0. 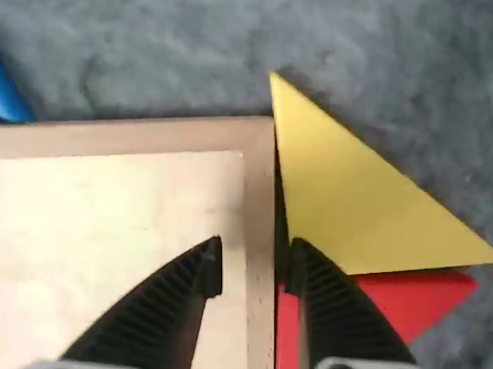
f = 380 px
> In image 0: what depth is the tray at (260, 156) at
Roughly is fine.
Roughly 12 cm.
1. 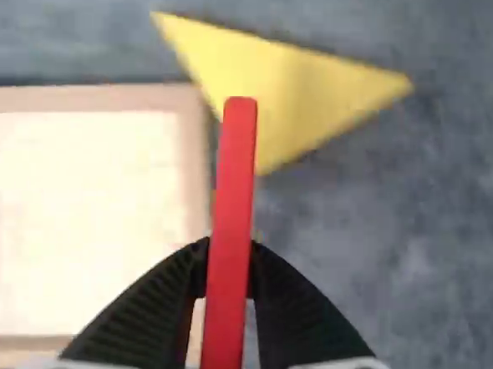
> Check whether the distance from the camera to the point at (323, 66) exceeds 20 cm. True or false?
false
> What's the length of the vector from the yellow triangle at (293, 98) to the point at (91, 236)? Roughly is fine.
About 10 cm, straight-line.
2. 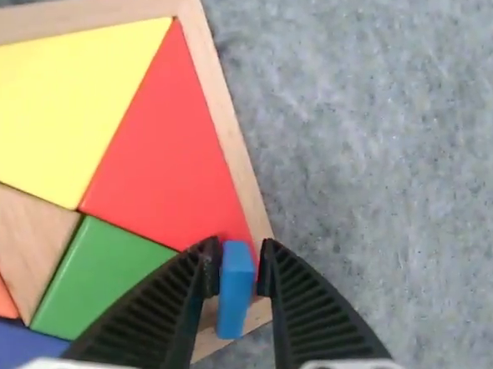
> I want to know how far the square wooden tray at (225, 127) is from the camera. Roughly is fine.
14 cm from the camera.
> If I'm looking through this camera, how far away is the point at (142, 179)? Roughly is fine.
Close to 13 cm.
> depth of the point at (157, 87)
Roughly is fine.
The camera is 13 cm from the point at (157, 87).
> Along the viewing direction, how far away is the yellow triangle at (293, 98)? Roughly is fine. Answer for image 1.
That's 14 cm.
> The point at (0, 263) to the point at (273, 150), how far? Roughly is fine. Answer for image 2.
About 10 cm, straight-line.
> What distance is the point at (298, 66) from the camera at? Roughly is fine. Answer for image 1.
It's about 14 cm away.
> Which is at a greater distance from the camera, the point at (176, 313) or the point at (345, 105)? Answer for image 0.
The point at (345, 105) is deeper.
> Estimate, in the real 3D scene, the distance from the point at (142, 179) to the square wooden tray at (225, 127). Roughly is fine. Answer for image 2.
It comes to 4 cm.
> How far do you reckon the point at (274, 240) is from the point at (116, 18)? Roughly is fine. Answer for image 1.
About 11 cm apart.
